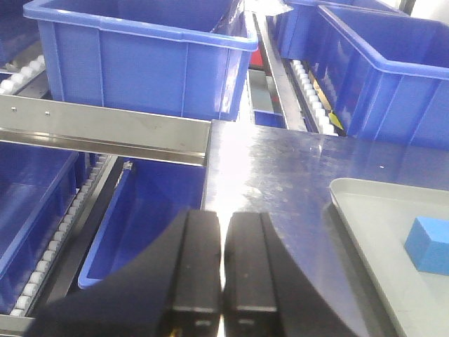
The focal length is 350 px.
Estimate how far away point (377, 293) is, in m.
0.285
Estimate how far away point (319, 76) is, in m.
0.794
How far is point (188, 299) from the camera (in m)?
0.080
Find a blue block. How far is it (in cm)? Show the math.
Pixel: (429, 243)
Endpoints: (426, 217), (426, 272)
Apparent size = 272 - 217 = 55 px
Real size ~ 4.7 cm
Distance from the camera = focal length * real size / apparent size = 350 * 4.7 / 55 = 29.9 cm
